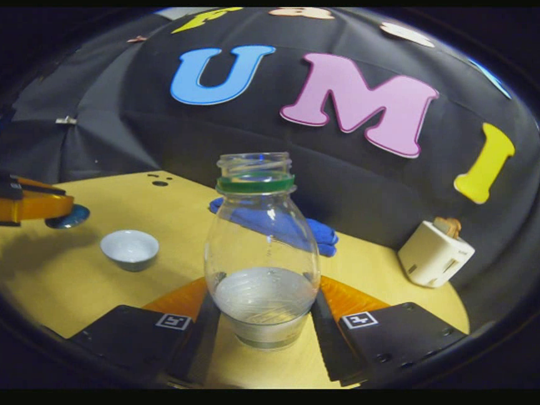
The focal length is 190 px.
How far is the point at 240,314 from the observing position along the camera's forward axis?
3.40 inches

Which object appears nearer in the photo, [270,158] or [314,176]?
[270,158]

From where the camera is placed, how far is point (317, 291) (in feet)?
0.336

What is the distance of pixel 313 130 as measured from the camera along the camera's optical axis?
0.402 m

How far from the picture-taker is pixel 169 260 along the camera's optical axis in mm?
246

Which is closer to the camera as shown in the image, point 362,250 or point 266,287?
point 266,287

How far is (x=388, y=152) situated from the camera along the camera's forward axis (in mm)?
368

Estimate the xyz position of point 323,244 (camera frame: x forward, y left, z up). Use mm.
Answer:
(423, -127, -112)

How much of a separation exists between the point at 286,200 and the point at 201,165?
0.542 metres

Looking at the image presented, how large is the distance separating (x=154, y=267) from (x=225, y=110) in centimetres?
43.7

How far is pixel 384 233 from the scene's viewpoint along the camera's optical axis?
19.07 inches

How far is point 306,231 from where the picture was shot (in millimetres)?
97

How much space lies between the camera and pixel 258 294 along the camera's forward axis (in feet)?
0.280

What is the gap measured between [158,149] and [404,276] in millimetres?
908

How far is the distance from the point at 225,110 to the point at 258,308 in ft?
1.625

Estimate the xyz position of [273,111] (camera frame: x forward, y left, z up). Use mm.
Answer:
(400, -10, 248)

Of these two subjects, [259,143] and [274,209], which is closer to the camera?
[274,209]

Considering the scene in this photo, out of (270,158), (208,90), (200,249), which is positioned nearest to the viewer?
(270,158)

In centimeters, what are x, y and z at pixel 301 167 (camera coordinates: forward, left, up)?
(46.4, -8.0, 10.0)

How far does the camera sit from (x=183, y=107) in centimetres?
44.8

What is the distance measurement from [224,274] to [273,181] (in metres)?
0.058

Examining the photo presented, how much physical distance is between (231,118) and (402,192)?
49.7 centimetres

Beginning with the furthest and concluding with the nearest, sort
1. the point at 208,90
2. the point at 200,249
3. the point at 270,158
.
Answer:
1. the point at 208,90
2. the point at 200,249
3. the point at 270,158
